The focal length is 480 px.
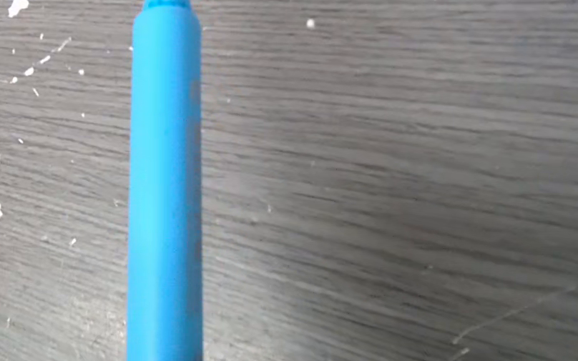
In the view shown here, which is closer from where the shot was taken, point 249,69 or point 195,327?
point 195,327

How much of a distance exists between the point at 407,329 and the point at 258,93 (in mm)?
76

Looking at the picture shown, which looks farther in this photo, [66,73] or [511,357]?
[66,73]

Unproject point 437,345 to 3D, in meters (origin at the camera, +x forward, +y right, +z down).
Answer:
(0.146, 0.037, 0.041)

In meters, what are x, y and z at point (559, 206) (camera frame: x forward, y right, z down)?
(0.141, 0.064, 0.005)

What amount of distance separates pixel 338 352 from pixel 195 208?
8.0 centimetres

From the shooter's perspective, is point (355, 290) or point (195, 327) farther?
point (355, 290)

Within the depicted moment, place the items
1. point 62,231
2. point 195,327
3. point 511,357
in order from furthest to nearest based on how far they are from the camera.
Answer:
1. point 62,231
2. point 511,357
3. point 195,327

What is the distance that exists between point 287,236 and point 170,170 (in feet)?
0.237

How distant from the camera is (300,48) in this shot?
0.154m

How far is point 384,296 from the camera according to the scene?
14.9 centimetres

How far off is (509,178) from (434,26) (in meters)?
0.043

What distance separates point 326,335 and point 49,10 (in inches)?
5.95

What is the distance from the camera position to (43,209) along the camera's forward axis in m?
0.173

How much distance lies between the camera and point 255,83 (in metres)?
0.157

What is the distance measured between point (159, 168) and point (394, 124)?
0.269ft

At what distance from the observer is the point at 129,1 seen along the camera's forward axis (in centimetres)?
16.6

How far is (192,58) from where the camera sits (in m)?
0.093

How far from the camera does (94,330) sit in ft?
0.551

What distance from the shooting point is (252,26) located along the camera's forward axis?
0.515ft

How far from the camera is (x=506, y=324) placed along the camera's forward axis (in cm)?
14.3

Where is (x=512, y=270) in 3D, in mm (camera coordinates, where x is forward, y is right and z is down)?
(143, 54, 21)

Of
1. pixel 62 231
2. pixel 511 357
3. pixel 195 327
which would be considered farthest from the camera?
pixel 62 231
